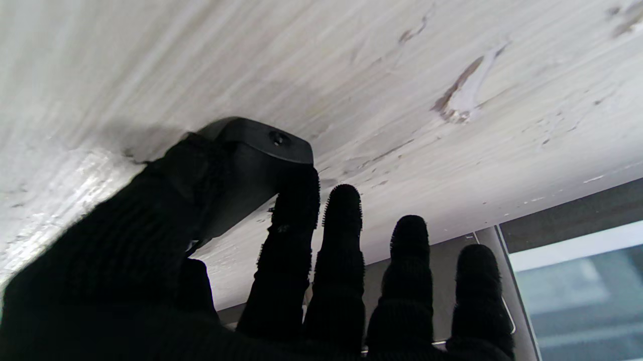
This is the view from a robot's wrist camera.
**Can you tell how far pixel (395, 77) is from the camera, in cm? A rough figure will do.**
Estimated at 9 cm.

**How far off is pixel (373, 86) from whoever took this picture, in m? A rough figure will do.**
It's 0.10 m away.

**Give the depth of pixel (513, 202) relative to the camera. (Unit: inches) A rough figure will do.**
That's 12 in.

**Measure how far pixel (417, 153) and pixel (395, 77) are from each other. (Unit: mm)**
Best guess: 64 mm.

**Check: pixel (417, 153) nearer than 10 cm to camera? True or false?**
False.

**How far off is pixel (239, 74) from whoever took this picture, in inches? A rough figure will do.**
The depth is 3 in.

